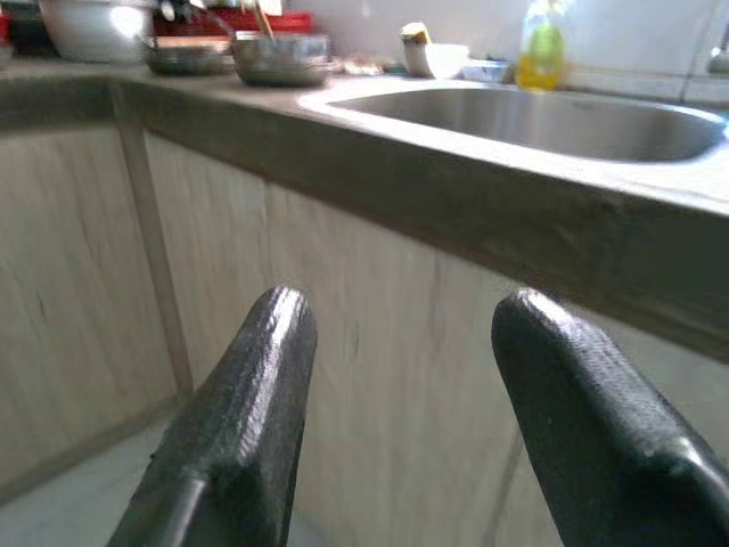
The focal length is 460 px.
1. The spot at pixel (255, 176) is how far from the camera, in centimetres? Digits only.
58.5
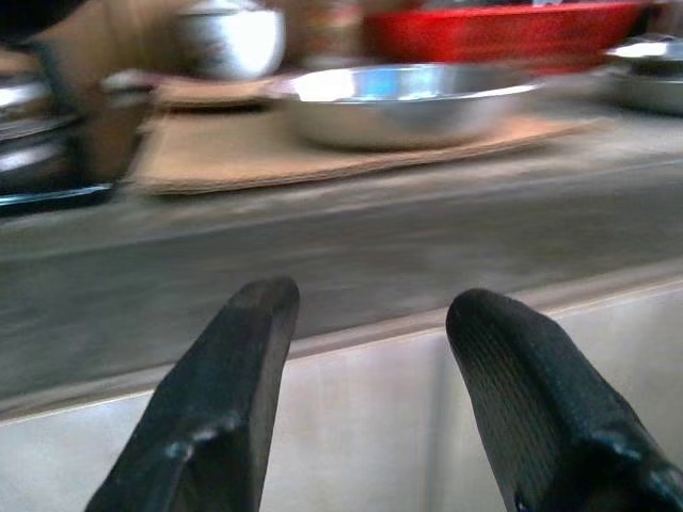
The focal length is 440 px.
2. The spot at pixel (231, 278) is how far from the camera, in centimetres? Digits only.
21.2
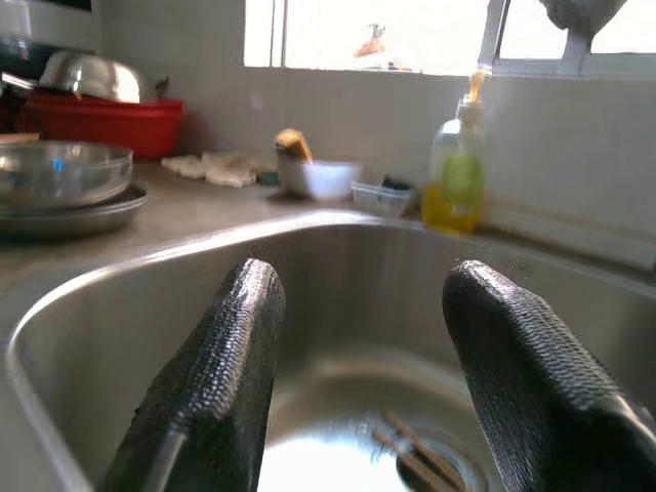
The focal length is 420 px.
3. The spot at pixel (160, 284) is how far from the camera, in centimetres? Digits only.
34.1
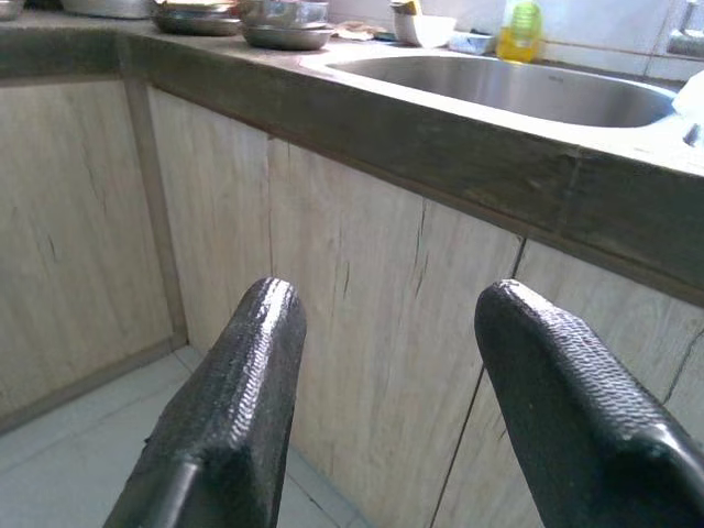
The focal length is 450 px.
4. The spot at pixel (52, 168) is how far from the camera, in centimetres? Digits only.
82.8
